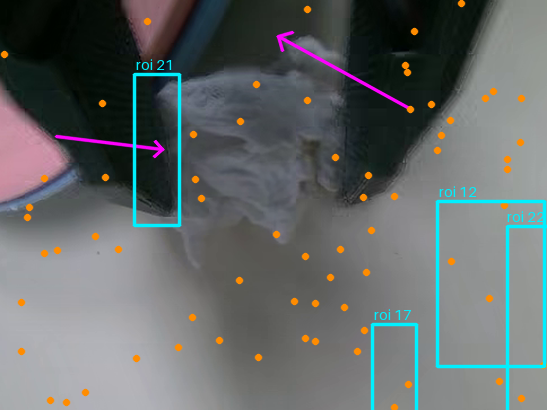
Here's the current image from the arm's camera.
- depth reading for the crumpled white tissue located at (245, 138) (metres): 0.10
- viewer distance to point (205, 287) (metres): 0.13
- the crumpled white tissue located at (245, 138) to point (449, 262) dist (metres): 0.05
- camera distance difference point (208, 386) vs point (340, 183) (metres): 0.03
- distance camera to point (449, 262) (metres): 0.10
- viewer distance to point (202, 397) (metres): 0.13
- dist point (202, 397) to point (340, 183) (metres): 0.08
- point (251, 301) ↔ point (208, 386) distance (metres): 0.03
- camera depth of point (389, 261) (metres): 0.10
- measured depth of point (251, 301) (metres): 0.12
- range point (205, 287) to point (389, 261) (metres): 0.05
